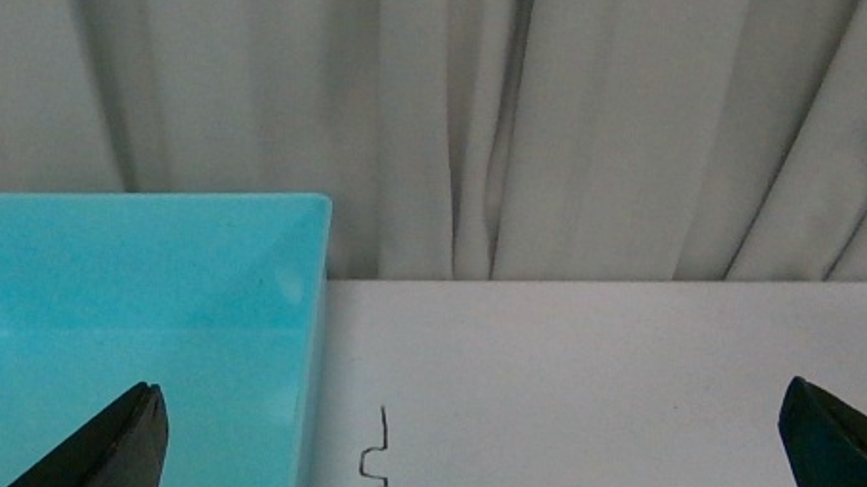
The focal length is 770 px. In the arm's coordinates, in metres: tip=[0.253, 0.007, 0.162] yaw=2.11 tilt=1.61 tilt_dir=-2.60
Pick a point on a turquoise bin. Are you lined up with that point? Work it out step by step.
Turquoise bin: pixel (52, 277)
Spot straight below the gripper: below the picture
Gap right in the picture ≈ -0.222 m
Gap up in the picture ≈ 0.337 m
Picture right, in the arm's axes = (cos(yaw), sin(yaw)) = (cos(2.11), sin(2.11)) = (-0.513, 0.858)
Picture up, in the arm's axes = (-sin(yaw), cos(yaw)) = (-0.858, -0.513)
Move = gap right · picture right + gap up · picture up = -0.222 · (-0.513, 0.858) + 0.337 · (-0.858, -0.513) = (-0.175, -0.363) m
Goal = tip + move = (0.253, 0.007) + (-0.175, -0.363) = (0.078, -0.356) m
Distance to move = √((-0.175)² + (-0.363)²) = 0.403 m
Lined up (within 0.02 m)? 0.403 ≥ 0.02, so no
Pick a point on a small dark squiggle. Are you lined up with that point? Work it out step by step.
Small dark squiggle: pixel (384, 428)
Spot straight below the gripper: below the picture
Gap right in the picture ≈ -0.008 m
Gap up in the picture ≈ 0.260 m
Picture right, in the arm's axes = (cos(yaw), sin(yaw)) = (cos(2.11), sin(2.11)) = (-0.513, 0.858)
Picture up, in the arm's axes = (-sin(yaw), cos(yaw)) = (-0.858, -0.513)
Move = gap right · picture right + gap up · picture up = -0.008 · (-0.513, 0.858) + 0.260 · (-0.858, -0.513) = (-0.219, -0.140) m
Goal = tip + move = (0.253, 0.007) + (-0.219, -0.140) = (0.034, -0.133) m
Distance to move = √((-0.219)² + (-0.140)²) = 0.260 m
Lined up (within 0.02 m)? 0.260 ≥ 0.02, so no
